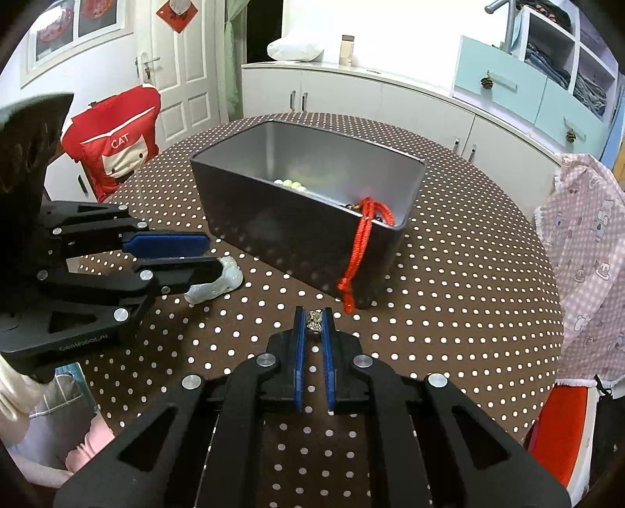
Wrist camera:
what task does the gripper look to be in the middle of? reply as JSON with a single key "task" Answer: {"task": "handling a small shiny trinket near an open box of small items"}
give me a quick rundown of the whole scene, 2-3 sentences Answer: A gripper holds a small shiny trinket over a round table with a polka-dot cloth, next to an open dark box with a red cord hanging over its rim. A second black gripper with a blue pad reaches in from the left, near a crumpled white item on the table. Behind are white cabinets, a white door, a red bag and shelves with folded dark fabric.
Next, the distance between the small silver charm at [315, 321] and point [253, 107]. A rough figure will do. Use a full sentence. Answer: The vector from the small silver charm at [315, 321] to point [253, 107] has a length of 1.32 m.
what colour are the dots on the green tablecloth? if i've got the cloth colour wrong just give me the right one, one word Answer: Brown
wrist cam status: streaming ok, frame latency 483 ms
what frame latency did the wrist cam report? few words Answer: 483 ms latency
